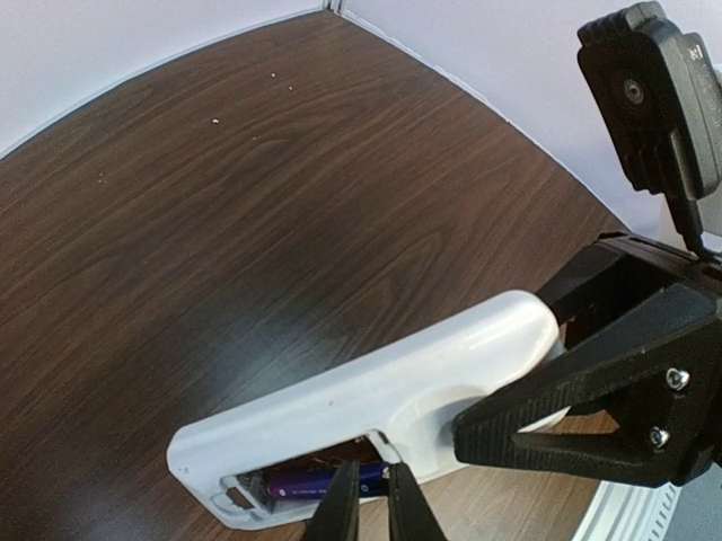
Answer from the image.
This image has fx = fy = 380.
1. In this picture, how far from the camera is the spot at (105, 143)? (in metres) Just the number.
0.326
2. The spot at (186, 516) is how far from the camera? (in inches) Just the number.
8.1
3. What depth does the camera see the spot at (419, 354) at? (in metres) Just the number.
0.097
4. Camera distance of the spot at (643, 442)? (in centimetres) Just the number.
8.8
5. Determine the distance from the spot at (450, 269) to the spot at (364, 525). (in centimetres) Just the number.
22.9
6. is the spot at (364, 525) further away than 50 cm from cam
no
